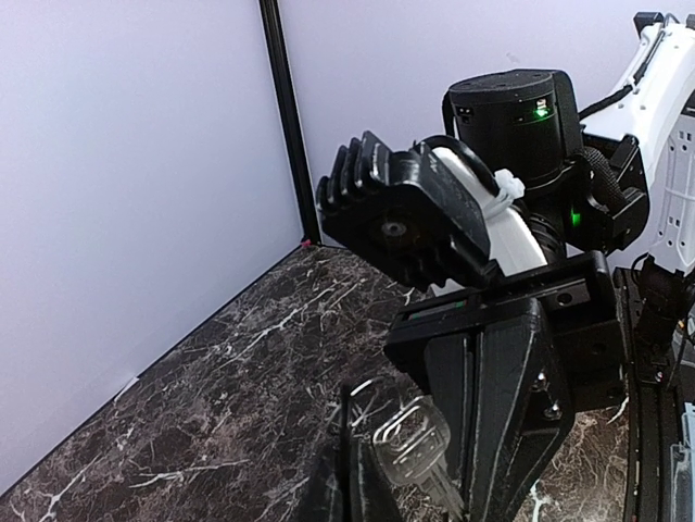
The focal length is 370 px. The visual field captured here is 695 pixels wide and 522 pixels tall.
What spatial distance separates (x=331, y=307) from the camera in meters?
0.662

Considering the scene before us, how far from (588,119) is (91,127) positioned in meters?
0.628

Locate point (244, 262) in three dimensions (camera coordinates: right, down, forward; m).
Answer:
(-0.204, -0.001, 0.793)

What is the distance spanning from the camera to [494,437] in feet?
0.327

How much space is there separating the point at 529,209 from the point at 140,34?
0.649 meters

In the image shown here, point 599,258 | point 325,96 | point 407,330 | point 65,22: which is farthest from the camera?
point 325,96

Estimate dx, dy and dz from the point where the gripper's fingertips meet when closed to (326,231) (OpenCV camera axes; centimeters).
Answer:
(-0.6, -6.3, 1.5)

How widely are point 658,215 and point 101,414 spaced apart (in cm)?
103.7

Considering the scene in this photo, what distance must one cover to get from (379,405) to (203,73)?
650mm

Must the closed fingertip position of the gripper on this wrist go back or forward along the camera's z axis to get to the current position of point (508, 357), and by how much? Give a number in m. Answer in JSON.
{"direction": "forward", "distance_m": 0.020}

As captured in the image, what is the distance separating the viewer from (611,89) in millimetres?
462

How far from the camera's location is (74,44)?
39.9 centimetres

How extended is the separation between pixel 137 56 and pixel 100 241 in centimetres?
31.7

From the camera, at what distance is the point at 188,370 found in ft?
1.839

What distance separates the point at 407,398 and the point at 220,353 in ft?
1.037

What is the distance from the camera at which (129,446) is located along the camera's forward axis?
426 mm

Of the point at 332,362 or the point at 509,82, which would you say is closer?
the point at 509,82

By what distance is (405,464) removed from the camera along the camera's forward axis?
0.091 m

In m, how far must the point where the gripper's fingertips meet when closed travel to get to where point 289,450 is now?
0.366

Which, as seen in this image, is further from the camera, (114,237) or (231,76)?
(231,76)

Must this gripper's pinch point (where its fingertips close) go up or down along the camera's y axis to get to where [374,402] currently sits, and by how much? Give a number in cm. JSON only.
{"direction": "down", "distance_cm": 12.6}

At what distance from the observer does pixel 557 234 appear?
17.7 centimetres

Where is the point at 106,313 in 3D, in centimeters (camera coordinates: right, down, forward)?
(-38.2, 8.4, 52.9)

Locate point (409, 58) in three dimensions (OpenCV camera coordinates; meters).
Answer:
(0.136, -0.392, 0.634)

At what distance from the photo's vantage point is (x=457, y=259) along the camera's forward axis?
10.8 cm

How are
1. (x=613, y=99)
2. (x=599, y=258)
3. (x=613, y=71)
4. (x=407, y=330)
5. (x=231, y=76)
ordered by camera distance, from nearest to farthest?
(x=599, y=258), (x=407, y=330), (x=613, y=99), (x=613, y=71), (x=231, y=76)
